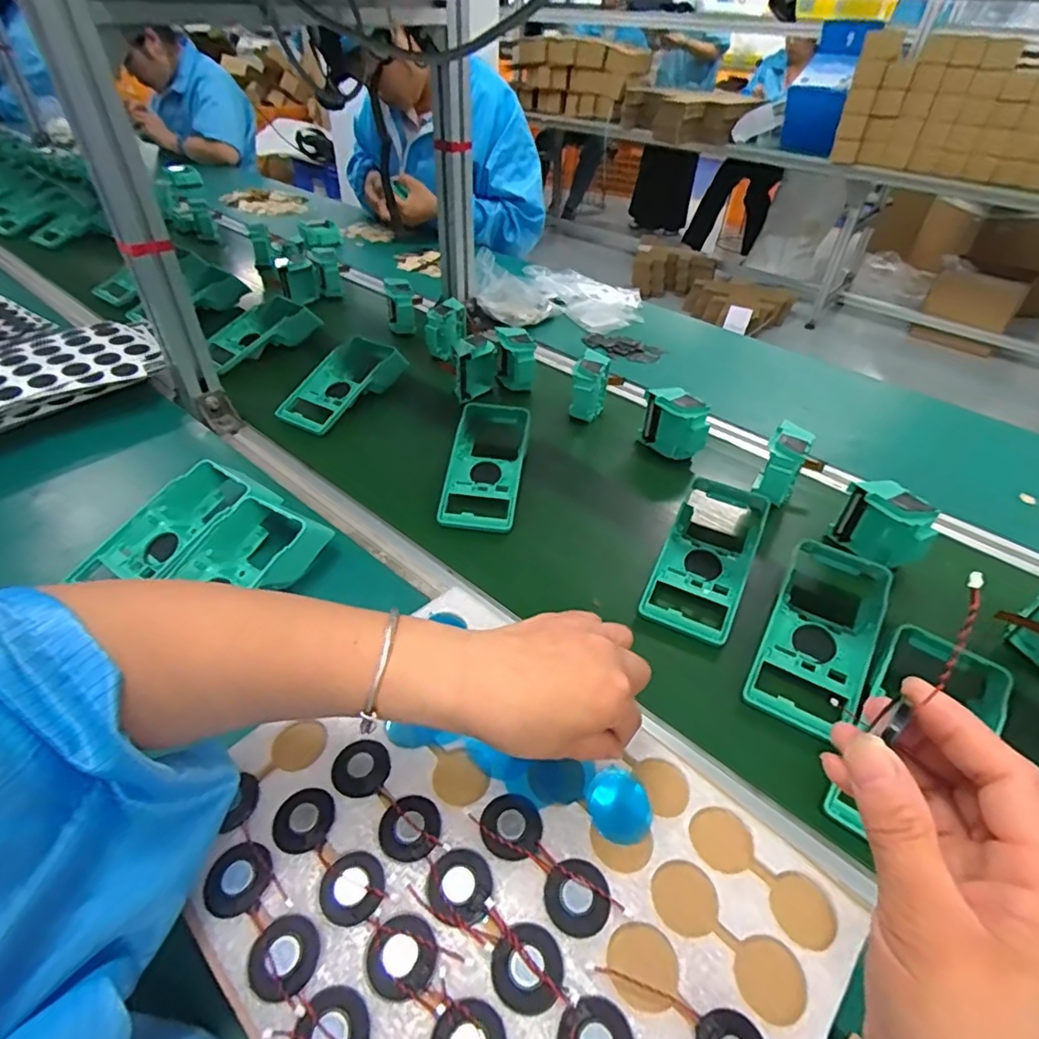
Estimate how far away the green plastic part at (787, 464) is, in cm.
65.1
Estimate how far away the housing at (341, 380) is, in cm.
79.1
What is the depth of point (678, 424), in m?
0.712
